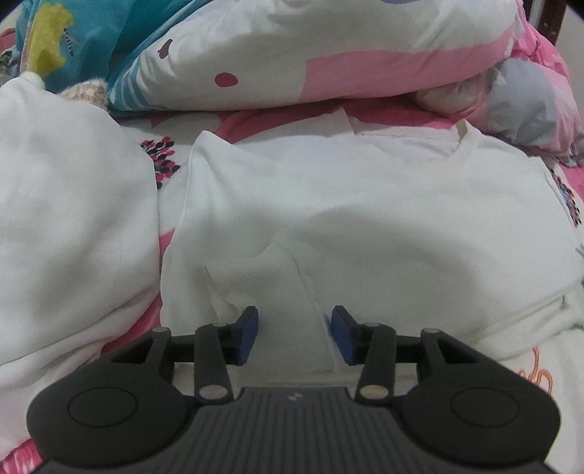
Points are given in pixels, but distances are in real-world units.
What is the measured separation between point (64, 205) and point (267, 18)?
204 mm

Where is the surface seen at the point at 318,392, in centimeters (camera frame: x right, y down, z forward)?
(0.6, 3.5, 6.2)

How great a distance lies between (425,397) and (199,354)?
67mm

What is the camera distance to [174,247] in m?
0.185

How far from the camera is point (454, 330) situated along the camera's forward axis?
0.156m

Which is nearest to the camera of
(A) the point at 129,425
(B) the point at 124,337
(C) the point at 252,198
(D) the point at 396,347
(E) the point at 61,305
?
(A) the point at 129,425

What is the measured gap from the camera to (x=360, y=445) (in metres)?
0.044

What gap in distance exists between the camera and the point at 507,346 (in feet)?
0.486

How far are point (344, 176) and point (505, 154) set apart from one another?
0.858 feet

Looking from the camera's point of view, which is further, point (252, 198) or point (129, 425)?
point (252, 198)

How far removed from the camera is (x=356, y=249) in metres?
0.182

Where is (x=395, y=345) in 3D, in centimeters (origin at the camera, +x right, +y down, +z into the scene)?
(3.5, 3.2, 8.7)

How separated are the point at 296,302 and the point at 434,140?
26.6cm

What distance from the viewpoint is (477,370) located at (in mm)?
61

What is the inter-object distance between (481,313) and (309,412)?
0.170 meters

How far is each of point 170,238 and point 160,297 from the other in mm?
46

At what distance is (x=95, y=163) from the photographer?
151 millimetres

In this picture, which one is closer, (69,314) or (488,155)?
(69,314)

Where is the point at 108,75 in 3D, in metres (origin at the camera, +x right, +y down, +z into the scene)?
(-0.239, -0.230, 0.237)

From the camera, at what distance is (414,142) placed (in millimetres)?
273

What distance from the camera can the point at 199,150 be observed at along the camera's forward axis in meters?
0.217

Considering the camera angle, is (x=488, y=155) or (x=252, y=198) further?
(x=488, y=155)

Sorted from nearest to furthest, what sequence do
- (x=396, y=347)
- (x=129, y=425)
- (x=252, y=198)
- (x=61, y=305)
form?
1. (x=129, y=425)
2. (x=396, y=347)
3. (x=61, y=305)
4. (x=252, y=198)
